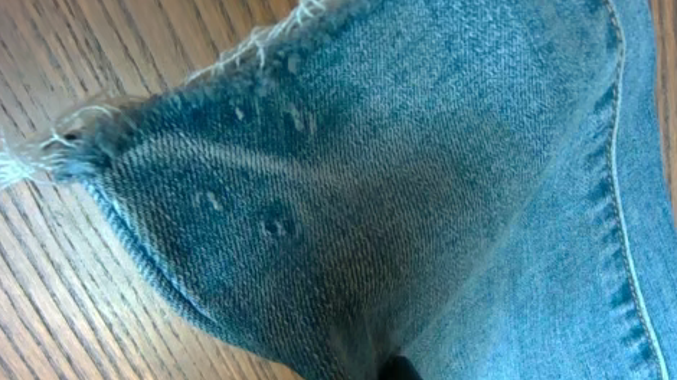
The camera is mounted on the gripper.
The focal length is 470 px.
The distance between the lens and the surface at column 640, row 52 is 0.128 meters.
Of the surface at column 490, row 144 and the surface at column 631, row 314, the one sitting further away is the surface at column 631, row 314.
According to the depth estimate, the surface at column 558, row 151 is 0.134 meters from the camera.
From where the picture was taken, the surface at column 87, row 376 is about 0.159 meters away.
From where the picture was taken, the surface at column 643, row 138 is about 0.136 meters away.
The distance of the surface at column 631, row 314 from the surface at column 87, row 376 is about 0.186 meters.
